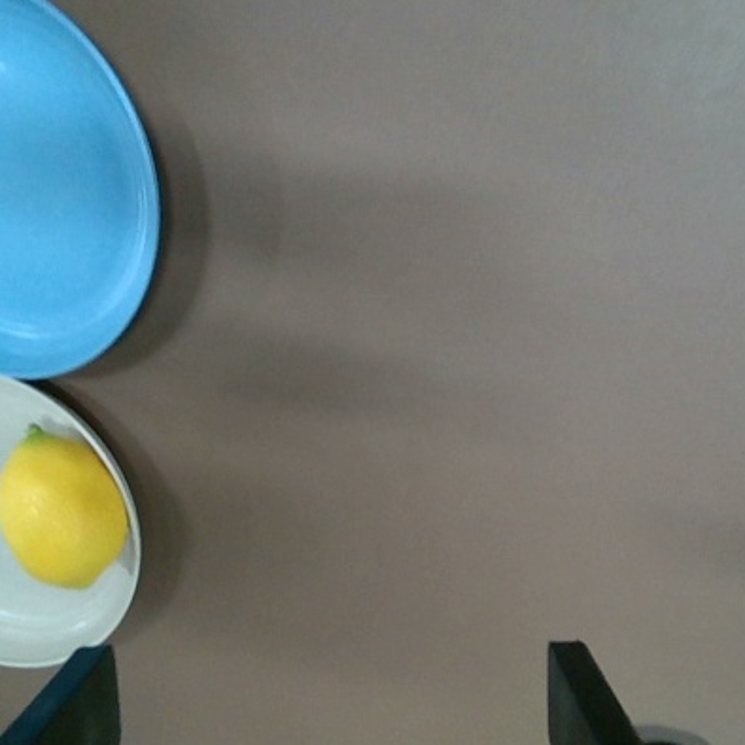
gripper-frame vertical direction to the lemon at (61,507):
down
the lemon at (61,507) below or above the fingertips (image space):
above
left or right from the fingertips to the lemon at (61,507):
left
